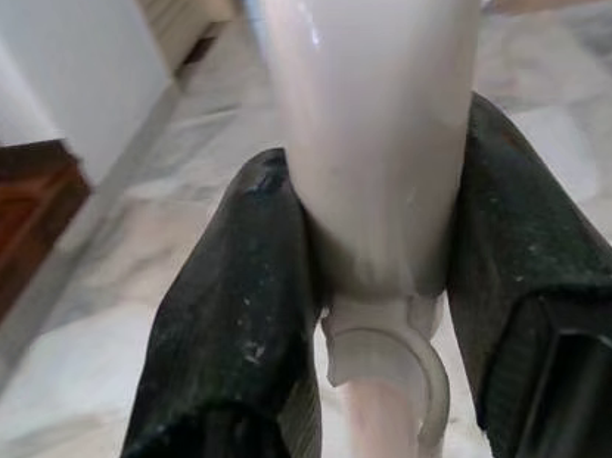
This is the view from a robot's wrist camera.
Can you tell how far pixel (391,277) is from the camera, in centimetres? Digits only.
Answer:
7.5
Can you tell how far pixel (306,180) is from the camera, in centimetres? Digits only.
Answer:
7.1
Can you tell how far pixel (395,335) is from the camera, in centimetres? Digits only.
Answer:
7.8
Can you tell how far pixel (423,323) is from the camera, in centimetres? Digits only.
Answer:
8.1
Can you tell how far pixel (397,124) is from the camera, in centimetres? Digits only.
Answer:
6.1
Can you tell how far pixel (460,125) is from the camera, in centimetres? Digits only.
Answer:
6.6
